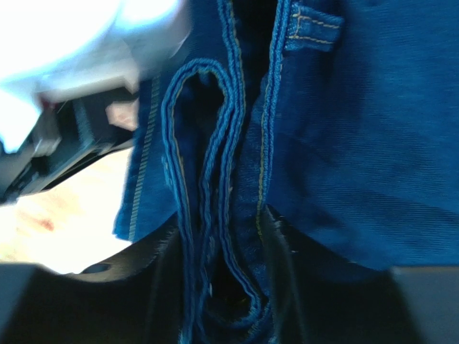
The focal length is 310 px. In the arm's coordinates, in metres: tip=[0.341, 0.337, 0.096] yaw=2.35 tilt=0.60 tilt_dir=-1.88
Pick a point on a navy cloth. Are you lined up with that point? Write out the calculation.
Navy cloth: pixel (298, 139)
Going straight down, the gripper lands at: (228, 206)
Gap right in the picture: about 0.027 m
Gap up in the picture: about 0.026 m
Picture right, in the arm's axes = (cos(yaw), sin(yaw)) = (cos(2.35), sin(2.35)) = (-0.703, 0.711)
Picture up, in the arm's axes = (-sin(yaw), cos(yaw)) = (-0.711, -0.703)
Move = gap right * picture right + gap up * picture up = 0.027 * (-0.703, 0.711) + 0.026 * (-0.711, -0.703) = (-0.037, 0.001) m
Target = tip + move = (0.341, 0.337) + (-0.037, 0.001) = (0.304, 0.338) m
Distance to move = sqrt((-0.037)^2 + 0.001^2) = 0.037 m
Lined up (within 0.02 m)? 0.037 >= 0.02, so no
